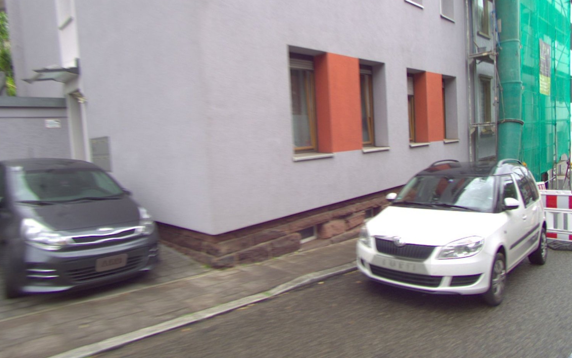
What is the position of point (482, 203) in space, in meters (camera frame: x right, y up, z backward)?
(2.43, -0.28, -4.74)

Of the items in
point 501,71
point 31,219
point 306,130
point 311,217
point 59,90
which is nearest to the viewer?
point 31,219

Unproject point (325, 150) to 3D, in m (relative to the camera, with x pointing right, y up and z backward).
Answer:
(0.74, 0.52, -7.12)

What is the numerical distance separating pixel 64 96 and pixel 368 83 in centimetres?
750

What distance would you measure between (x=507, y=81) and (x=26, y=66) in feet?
48.0

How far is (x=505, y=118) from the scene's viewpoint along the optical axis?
35.7 feet

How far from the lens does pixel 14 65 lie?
471 inches

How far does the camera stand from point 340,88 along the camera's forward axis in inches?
279

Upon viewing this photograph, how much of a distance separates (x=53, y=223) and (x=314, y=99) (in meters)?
4.71

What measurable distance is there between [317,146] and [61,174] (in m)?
4.28

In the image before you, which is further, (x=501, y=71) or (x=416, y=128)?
(x=501, y=71)

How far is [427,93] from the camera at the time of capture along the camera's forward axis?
9.72 m

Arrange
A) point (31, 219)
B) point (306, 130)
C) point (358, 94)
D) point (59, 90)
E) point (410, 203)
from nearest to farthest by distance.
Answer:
1. point (31, 219)
2. point (410, 203)
3. point (306, 130)
4. point (358, 94)
5. point (59, 90)

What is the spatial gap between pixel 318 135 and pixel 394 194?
1.99m

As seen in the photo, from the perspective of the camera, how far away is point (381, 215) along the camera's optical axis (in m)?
5.00

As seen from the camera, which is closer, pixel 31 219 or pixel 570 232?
pixel 31 219

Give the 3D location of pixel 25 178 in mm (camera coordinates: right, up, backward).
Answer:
(-3946, 2, -5699)

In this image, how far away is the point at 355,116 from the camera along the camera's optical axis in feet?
24.5

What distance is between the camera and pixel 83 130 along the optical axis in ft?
28.4

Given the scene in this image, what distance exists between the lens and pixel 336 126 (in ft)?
23.2

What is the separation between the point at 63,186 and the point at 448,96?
33.6 feet

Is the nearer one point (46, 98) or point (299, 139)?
point (299, 139)

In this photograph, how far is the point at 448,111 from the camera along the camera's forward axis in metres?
11.4
